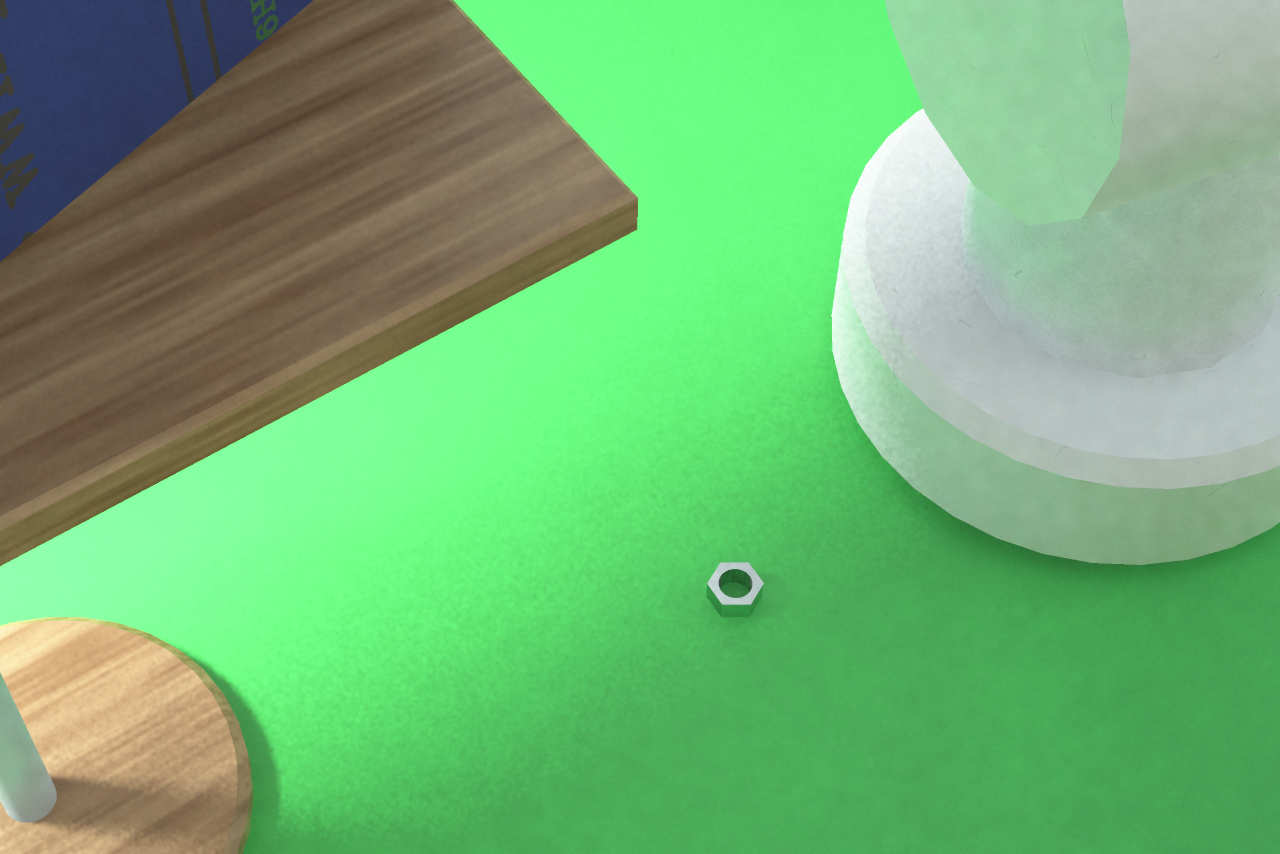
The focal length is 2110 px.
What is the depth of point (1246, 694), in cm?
40.6
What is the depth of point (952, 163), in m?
0.44
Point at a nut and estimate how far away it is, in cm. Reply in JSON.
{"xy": [737, 576], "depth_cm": 41.6}
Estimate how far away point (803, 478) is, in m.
0.43
